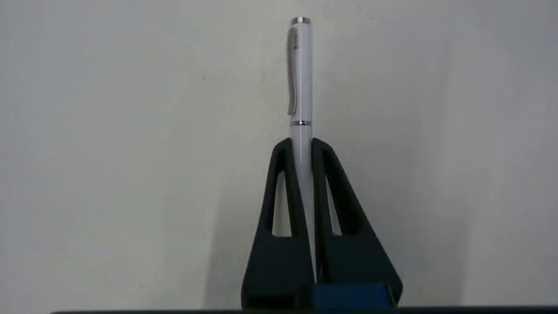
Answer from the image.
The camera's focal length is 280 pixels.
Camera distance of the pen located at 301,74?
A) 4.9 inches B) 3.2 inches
A
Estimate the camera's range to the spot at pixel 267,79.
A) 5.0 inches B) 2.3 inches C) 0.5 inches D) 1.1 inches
A
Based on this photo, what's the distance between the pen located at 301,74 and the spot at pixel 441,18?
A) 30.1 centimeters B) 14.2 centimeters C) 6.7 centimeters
C
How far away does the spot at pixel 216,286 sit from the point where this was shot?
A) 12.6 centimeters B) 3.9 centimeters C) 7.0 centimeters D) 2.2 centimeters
A
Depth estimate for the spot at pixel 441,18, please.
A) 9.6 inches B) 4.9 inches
B
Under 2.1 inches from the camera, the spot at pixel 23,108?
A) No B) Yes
A
